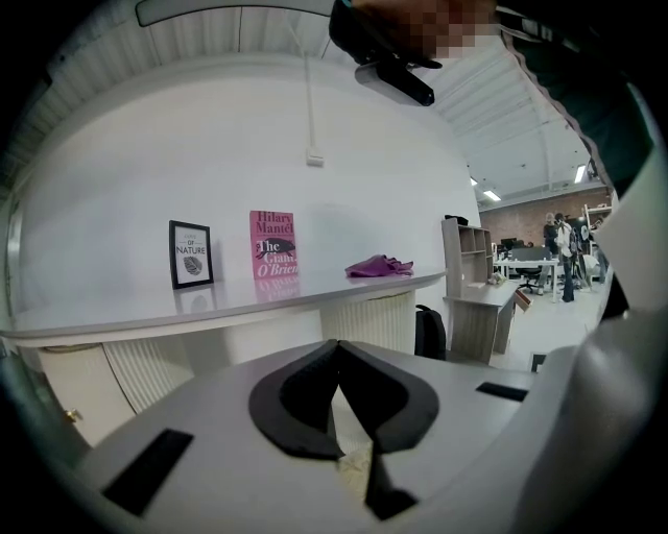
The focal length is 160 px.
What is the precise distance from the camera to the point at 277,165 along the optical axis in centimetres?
64.3

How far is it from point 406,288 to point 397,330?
140mm

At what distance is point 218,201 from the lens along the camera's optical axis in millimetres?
558

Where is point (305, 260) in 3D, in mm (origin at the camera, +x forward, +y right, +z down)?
(685, -129, -13)

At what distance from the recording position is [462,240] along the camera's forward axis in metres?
1.09

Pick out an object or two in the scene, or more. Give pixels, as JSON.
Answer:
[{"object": "white shelf", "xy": [240, 302]}]

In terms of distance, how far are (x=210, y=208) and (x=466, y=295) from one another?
1.75 m

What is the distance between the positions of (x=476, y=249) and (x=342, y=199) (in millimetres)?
1305

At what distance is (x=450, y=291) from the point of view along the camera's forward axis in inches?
42.64

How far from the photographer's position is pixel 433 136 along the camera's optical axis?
3.611ft

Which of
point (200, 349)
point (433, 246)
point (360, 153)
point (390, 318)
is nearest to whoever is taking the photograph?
point (390, 318)

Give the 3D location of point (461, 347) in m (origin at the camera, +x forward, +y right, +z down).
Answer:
(1.055, 1.111, 0.743)

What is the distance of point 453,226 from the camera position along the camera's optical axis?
3.325 feet

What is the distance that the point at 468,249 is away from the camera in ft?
3.59

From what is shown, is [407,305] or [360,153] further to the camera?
[360,153]

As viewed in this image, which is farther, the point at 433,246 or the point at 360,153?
the point at 433,246

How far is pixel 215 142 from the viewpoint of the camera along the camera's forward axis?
0.53 metres

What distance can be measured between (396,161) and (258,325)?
1.23m
